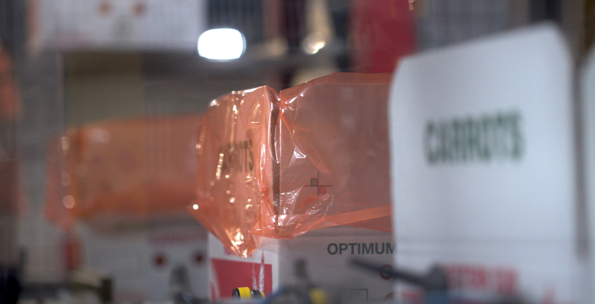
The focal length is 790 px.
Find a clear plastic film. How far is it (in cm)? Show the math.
Pixel: (294, 160)
Endpoints: (191, 208), (385, 126)
Size in pixels = √((385 − 191)² + (208 − 126)²) = 211 px
Actual size ≈ 45.0 cm
Depth = focal length × actual size / size in pixels = 790 × 45.0 / 211 = 168.5 cm
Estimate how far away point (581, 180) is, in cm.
124.7
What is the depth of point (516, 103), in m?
1.28
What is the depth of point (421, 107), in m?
1.38
